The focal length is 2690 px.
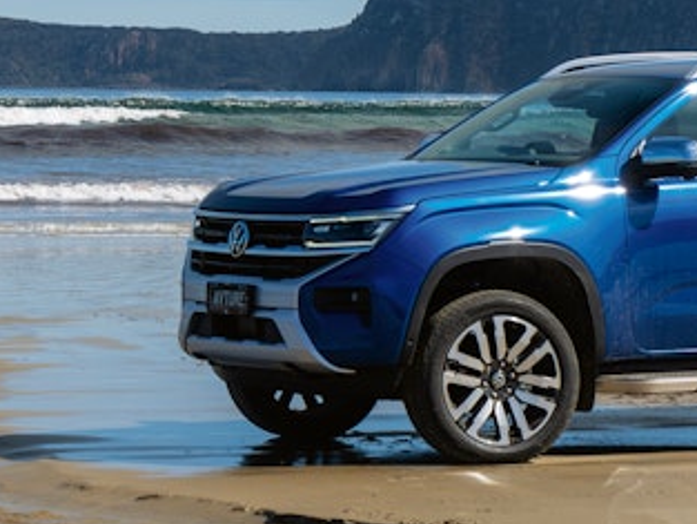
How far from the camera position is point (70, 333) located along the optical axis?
637 inches

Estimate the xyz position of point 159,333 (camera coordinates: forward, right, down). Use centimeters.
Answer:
(1619, -114, 43)

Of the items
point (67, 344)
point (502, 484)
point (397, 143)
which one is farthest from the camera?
point (397, 143)

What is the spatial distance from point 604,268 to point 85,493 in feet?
7.71

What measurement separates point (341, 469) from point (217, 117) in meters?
61.6

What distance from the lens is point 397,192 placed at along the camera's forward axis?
10482mm

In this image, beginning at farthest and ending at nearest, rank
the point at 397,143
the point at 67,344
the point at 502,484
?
1. the point at 397,143
2. the point at 67,344
3. the point at 502,484

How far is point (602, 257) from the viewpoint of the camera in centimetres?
1070

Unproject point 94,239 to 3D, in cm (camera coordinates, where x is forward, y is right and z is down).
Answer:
(2693, -254, -22)

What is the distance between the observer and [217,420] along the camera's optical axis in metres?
12.1

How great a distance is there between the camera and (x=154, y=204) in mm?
36149

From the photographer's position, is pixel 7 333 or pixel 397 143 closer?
pixel 7 333

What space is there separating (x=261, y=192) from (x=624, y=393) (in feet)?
10.9

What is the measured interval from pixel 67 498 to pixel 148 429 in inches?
81.9

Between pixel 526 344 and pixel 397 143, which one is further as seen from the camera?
pixel 397 143

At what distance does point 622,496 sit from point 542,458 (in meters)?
1.18

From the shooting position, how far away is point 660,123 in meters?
10.9

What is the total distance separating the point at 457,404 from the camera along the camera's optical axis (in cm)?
1055

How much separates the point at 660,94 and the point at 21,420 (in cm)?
313

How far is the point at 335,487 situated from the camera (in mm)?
9871

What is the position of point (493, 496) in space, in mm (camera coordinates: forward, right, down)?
(9634, 507, 827)

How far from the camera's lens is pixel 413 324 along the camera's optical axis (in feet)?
34.2
